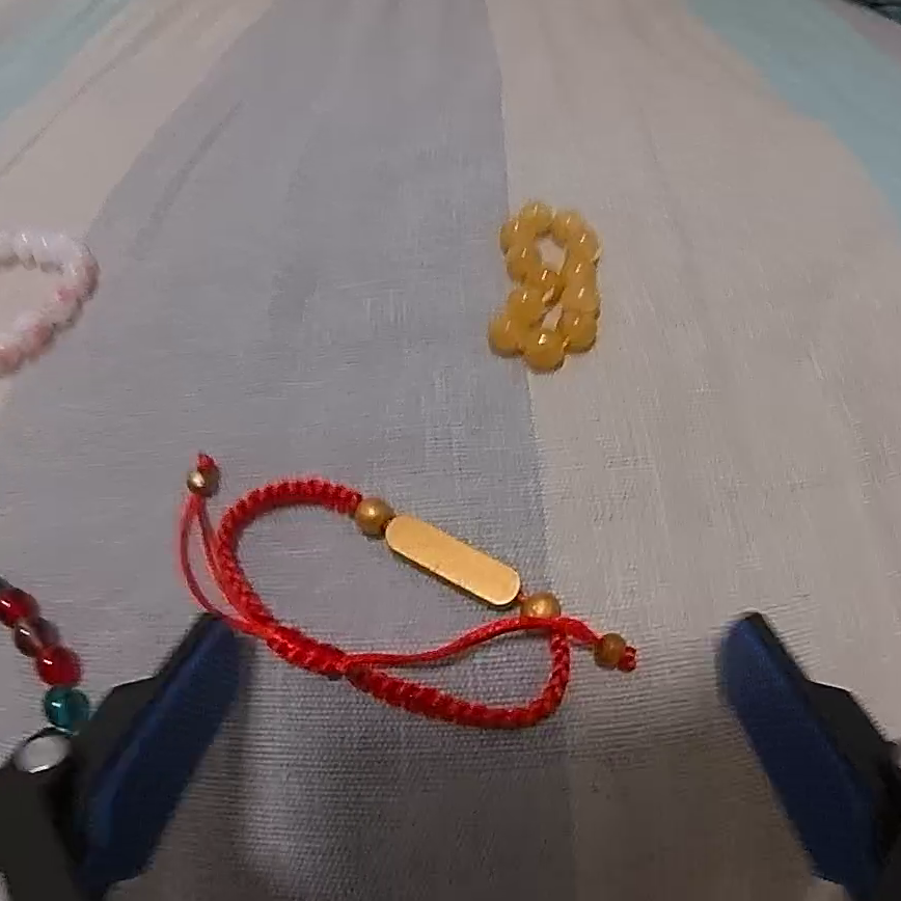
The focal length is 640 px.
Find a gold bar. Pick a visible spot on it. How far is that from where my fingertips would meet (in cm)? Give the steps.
Where the fingertips would meet: at (494, 626), depth ≈ 12.9 cm
Gold bar: at (457, 563), depth ≈ 12.5 cm
Ahead = object depth - fingertip depth = 12.5 - 12.9 = -0.4 cm
Right of the fingertips ≈ -0.7 cm
Down from the fingertips ≈ -1.4 cm
Distance = sqrt(ahead^2 + right^2 + down^2) = sqrt((-0.4)^2 + (-0.7)^2 + (-1.4)^2) = 1.6 cm
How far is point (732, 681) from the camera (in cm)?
10.5
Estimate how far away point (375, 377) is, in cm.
15.4
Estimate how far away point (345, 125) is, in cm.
22.2
